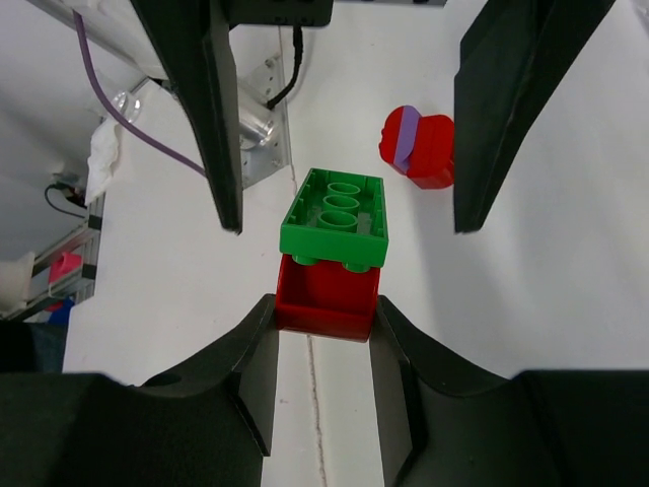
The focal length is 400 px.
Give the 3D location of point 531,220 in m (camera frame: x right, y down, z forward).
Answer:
(0.168, -0.023, 0.332)

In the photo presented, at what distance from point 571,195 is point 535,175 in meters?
0.034

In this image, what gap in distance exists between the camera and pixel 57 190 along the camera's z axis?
1211 millimetres

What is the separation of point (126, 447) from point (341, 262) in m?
0.093

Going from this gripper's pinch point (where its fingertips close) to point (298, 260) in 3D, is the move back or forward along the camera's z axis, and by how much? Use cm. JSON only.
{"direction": "back", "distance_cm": 2.8}

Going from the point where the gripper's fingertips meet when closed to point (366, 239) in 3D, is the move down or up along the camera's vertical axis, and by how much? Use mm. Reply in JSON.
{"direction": "up", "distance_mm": 24}

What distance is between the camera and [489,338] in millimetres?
329

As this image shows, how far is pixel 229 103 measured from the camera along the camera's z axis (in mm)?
125

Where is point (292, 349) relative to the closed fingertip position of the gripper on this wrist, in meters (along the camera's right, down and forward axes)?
(-0.041, 0.091, 0.295)

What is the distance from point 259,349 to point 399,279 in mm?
307

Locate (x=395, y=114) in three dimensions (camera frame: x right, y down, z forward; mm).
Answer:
(65, -137, 405)

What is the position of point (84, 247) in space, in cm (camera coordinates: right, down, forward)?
(-51.4, -0.3, 82.2)

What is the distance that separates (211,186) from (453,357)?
0.288 ft

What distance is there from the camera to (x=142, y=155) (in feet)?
2.593

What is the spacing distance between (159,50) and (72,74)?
101.7 centimetres

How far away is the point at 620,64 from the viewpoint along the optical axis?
321mm

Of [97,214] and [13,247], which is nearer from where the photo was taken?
[97,214]

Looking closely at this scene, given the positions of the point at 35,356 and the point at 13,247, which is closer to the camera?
the point at 35,356

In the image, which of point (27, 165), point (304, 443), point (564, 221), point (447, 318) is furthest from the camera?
point (27, 165)

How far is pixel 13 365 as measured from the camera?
0.855 meters

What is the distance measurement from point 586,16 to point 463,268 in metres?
0.272

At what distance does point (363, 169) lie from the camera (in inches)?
17.85

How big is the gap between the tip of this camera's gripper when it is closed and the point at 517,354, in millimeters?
231

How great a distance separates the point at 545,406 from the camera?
36 millimetres

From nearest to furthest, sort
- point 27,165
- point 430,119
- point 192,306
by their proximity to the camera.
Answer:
1. point 430,119
2. point 192,306
3. point 27,165

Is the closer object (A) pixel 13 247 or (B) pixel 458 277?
(B) pixel 458 277

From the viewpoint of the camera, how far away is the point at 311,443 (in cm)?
39.9
